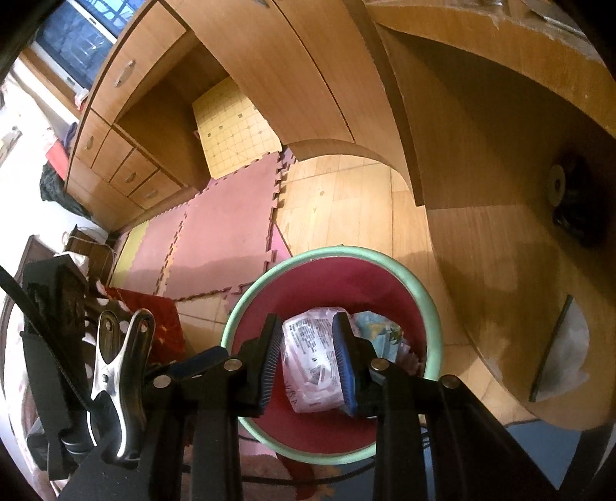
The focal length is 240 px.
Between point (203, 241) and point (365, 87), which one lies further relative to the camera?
point (203, 241)

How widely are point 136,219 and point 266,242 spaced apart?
1.434 metres

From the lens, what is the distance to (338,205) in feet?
2.096

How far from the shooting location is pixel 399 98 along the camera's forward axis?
0.717 ft

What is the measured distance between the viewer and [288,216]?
2.332 feet

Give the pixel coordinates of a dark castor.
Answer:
[569,200]

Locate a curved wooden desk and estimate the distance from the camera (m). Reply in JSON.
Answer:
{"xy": [500, 173], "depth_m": 0.248}

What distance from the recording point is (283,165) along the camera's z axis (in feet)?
2.770

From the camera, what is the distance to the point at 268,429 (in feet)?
0.719

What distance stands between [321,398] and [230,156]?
1.040 metres

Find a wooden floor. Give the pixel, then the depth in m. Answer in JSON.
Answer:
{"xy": [346, 200], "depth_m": 0.634}

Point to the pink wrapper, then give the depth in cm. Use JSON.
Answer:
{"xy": [308, 354], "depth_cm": 30.3}

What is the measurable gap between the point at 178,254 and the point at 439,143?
1.028 meters

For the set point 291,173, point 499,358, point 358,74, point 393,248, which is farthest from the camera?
point 291,173

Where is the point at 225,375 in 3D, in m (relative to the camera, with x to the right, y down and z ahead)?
(-0.029, 0.039, 0.070)

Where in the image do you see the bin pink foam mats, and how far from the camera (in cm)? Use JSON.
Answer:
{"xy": [227, 227], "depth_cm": 81.1}

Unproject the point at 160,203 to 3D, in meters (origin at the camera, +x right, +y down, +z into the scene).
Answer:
(-0.895, -0.336, 1.190)

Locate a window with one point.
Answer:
(77,34)

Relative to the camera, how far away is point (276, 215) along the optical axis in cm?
74.2

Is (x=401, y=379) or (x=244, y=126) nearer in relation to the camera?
(x=401, y=379)

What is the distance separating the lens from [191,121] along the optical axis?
3.239 feet

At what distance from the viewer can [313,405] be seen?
0.959ft

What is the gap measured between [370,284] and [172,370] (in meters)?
0.234
